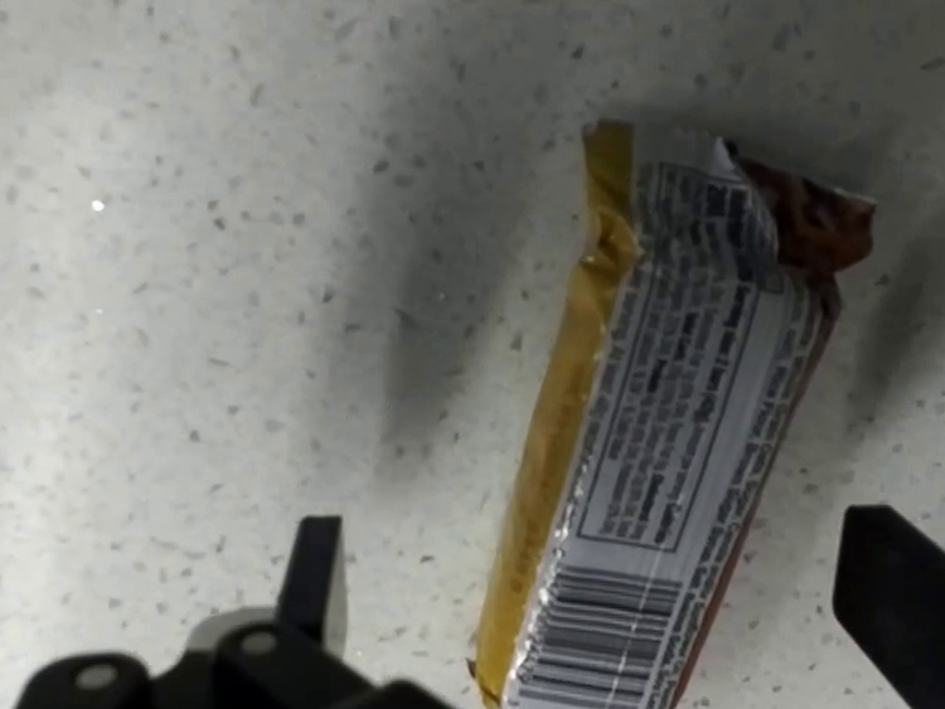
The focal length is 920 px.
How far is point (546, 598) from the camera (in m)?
0.176
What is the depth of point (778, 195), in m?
0.165
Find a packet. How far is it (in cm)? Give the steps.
Position in the image: (704, 300)
Opposite edges: (534, 411), (771, 462)
Apparent size = √((771 - 534)² + (462 - 411)²) = 242 px
Real size ≈ 4.4 cm
Distance = focal length · real size / apparent size = 920 · 4.4 / 242 = 16.7 cm
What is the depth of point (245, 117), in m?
0.162
